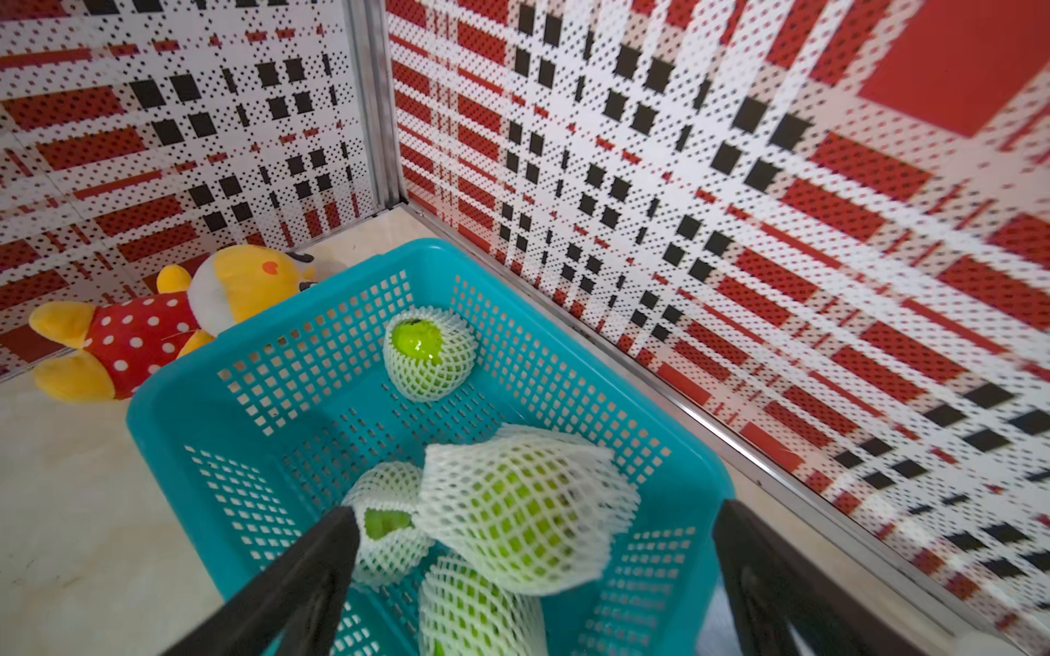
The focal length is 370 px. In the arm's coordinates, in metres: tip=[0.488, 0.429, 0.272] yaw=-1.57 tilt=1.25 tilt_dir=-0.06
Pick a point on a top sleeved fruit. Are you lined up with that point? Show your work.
Top sleeved fruit: pixel (523, 505)
Going straight down, the gripper lands at: (478, 628)
Offset right in the picture ≈ 0.016 m
Offset up in the picture ≈ 0.048 m
Picture right, in the arm's axes = (cos(yaw), sin(yaw)) = (cos(-1.57), sin(-1.57)) = (0.001, -1.000)
Picture up, in the arm's axes = (-sin(yaw), cos(yaw)) = (1.000, 0.001)
Move = offset right × picture right + offset up × picture up = 0.016 × (0.001, -1.000) + 0.048 × (1.000, 0.001) = (0.048, -0.016) m
Goal = tip + move = (0.488, 0.429) + (0.048, -0.016) = (0.536, 0.413) m
Distance to move = √(0.048² + (-0.016)²) = 0.051 m
Lined up (within 0.02 m)? 0.051 ≥ 0.02, so no
